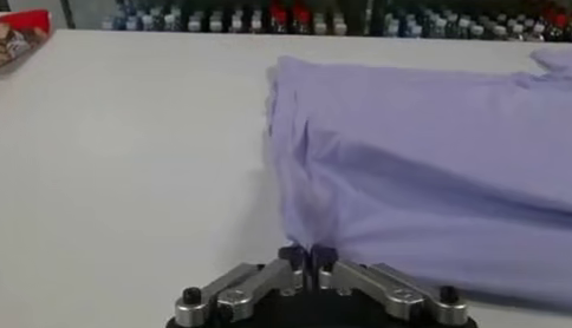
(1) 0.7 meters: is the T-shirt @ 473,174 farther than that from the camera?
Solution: No.
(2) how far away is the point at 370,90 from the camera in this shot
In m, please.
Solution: 0.421 meters.
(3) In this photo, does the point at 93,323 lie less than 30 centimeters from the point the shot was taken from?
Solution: Yes.
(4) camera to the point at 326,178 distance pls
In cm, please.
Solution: 30.3 centimeters.
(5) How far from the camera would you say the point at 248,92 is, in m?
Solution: 0.428 meters.
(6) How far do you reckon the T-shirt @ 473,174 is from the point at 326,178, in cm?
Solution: 11.8 centimeters.
